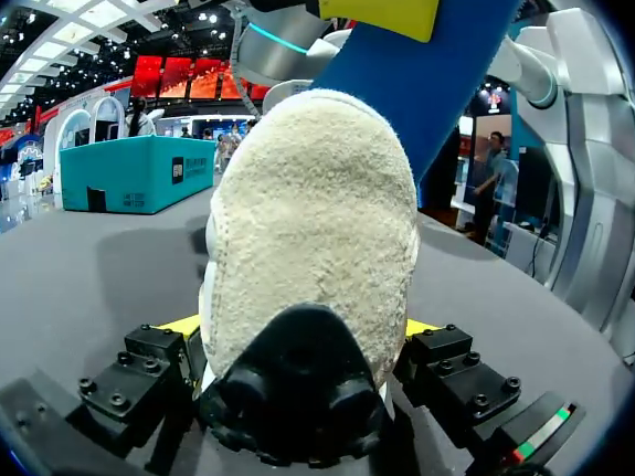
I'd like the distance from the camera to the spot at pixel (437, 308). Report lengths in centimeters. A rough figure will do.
about 18 centimeters
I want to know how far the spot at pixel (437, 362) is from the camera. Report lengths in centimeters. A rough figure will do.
about 7 centimeters
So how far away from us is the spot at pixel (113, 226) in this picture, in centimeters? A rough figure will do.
about 26 centimeters
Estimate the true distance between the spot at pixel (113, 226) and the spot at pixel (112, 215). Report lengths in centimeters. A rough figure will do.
about 8 centimeters
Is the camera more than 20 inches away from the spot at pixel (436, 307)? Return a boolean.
false
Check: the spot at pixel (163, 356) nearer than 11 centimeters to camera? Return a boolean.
true
